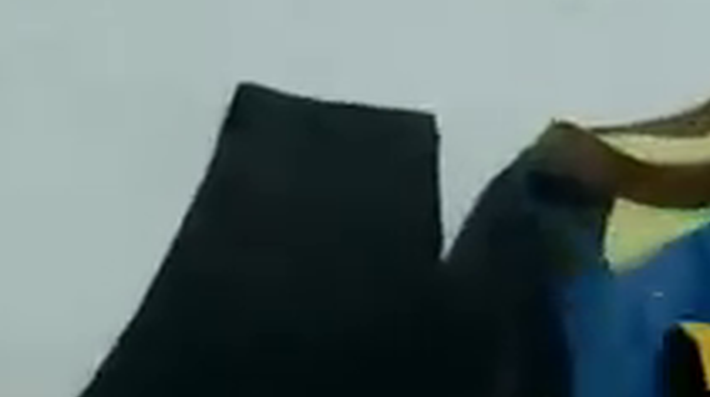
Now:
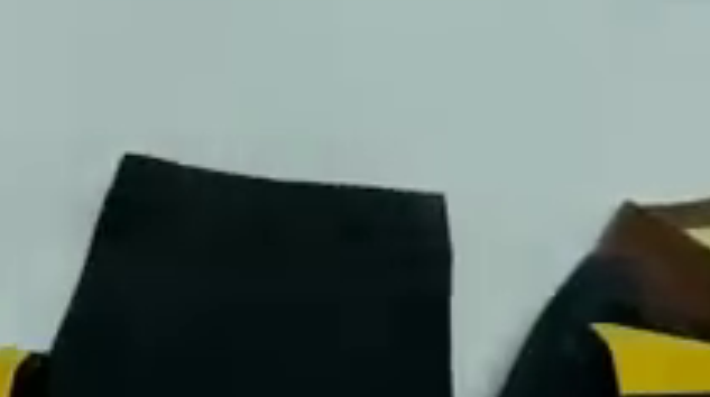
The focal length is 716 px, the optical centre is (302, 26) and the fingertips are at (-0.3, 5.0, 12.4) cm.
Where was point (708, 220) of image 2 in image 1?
[618, 133]
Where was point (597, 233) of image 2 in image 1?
[534, 136]
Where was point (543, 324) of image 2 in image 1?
[499, 181]
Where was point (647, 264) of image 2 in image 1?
[566, 152]
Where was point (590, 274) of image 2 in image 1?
[525, 159]
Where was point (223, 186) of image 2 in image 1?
[296, 107]
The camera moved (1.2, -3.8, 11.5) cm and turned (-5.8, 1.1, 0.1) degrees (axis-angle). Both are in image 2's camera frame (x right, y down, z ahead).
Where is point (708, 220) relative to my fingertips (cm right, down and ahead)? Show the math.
Match in image 1: (618, 133)
Lens distortion: too large to triangulate
Depth by eye ≈ 17.3 cm
Right of the camera ≈ 11.5 cm
Down from the camera ≈ 5.5 cm
From the fingertips = (right, down, depth) - fingertips = (11.5, 5.5, 17.3) - (-0.3, 5.0, 12.4) = (11.8, 0.5, 4.9) cm
Would the fingertips close on that exact spot? no
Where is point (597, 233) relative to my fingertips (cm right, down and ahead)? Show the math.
Match in image 1: (534, 136)
Lens distortion: noticeable, but triangulation still works here
Corrected for the turn = (534, 136) rotated by (5.8, -1.1, -0.1) degrees = (517, 62)
Parallax in y = 62 - 233 = -171 px
Pixels from centre = 62 - 26 = 36 px
Depth = (focal length * move down - pixels from centre * move ahead) / parallax = (716 * (-3.8) - 36 * 11.5) / (-171) = (-2720.8 - 414) / (-171) = -3134.8 / (-171) = 18.3 cm
Right of the camera ≈ 8.3 cm
Down from the camera ≈ 5.8 cm
From the fingertips = (right, down, depth) - fingertips = (8.3, 5.8, 18.3) - (-0.3, 5.0, 12.4) = (8.6, 0.8, 5.9) cm
Would the fingertips close on that exact spot? no
